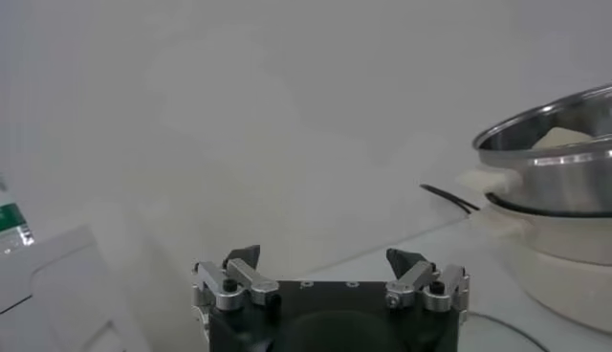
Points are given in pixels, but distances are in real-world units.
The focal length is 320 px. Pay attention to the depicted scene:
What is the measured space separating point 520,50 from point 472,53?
97 millimetres

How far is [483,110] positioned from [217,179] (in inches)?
23.66

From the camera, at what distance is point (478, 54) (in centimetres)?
64.5

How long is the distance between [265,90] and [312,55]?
0.123 meters

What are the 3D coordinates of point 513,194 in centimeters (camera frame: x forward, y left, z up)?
(37.0, -24.5, -2.1)

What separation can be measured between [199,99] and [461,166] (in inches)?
23.40

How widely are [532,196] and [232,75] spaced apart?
57.5cm

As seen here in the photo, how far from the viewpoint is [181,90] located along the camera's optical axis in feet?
2.235

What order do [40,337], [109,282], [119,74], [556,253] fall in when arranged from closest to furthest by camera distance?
1. [556,253]
2. [40,337]
3. [109,282]
4. [119,74]

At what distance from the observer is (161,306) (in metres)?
0.786

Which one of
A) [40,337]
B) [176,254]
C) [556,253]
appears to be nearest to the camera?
[556,253]

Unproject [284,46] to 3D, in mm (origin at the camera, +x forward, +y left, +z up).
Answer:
(656, 49, 273)

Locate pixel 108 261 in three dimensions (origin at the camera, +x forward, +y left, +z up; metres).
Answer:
(0.766, 0.489, -0.207)

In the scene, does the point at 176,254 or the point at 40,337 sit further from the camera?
the point at 176,254

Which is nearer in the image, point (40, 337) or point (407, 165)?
point (40, 337)

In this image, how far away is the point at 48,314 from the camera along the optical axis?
1.587ft

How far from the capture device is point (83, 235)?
1.948ft

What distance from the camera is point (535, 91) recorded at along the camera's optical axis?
2.156 feet

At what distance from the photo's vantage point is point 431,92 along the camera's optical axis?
66.3cm

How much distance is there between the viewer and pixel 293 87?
671 millimetres

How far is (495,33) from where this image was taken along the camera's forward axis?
63.6 cm

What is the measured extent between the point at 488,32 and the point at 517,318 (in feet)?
1.772

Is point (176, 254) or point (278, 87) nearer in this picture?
point (278, 87)
